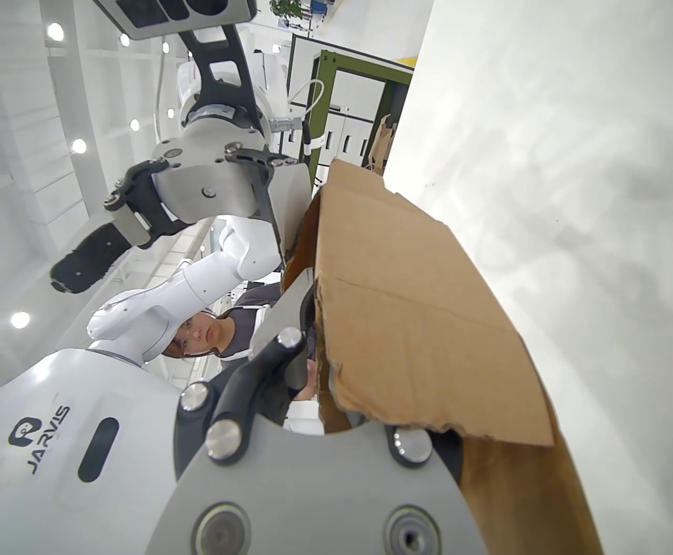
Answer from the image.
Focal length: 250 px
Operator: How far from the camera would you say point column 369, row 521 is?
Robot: From where the picture was taken, point column 369, row 521 is about 2 inches away.
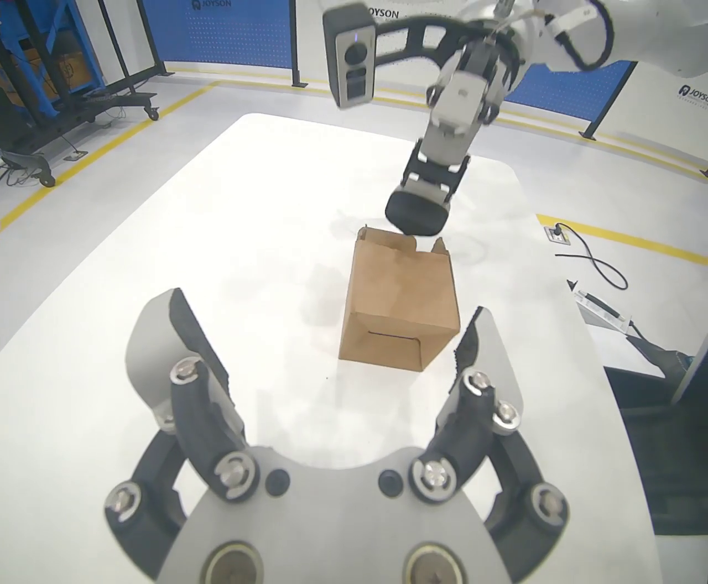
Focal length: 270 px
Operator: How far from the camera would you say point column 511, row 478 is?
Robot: From where the picture was taken, point column 511, row 478 is about 3 inches away.
